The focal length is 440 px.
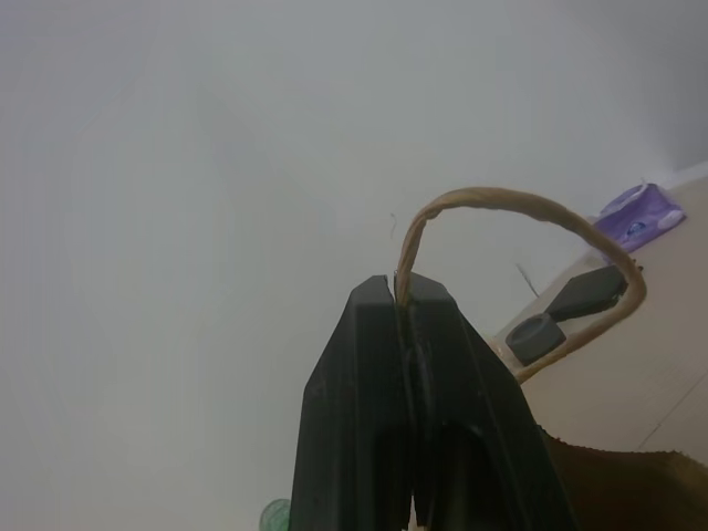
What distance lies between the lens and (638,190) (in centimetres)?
63.8

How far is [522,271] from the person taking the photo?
0.721m

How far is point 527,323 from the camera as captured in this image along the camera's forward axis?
1.855 ft

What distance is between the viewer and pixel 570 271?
0.714 metres

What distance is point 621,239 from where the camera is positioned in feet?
2.075

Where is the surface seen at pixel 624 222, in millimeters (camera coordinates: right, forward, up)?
(398, 638, 62)

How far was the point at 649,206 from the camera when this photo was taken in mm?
623

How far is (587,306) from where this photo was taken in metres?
0.538

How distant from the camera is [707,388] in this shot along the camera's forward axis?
0.310 meters

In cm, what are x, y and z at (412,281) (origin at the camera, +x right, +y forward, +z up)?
(1.2, 8.7, -0.3)

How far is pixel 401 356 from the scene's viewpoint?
0.220 ft
